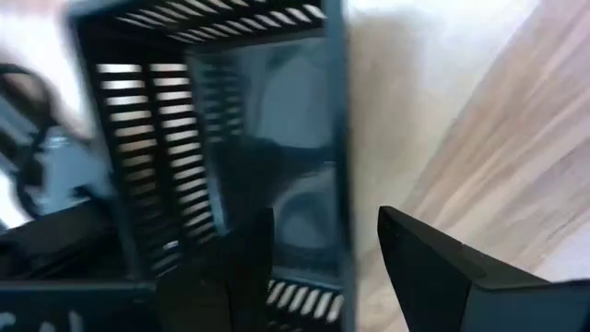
Question: distance camera pixel column 229, row 199
Answer in cm.
Answer: 20.5

Question: Pixel column 64, row 213 is how far from the camera (cm)?
Answer: 16.9

Question: Pixel column 476, row 115 — depth (cm)?
Answer: 12.9

Question: Estimate the true distance between pixel column 229, row 199 and pixel column 123, row 29. Answer in cm.
Answer: 11.4

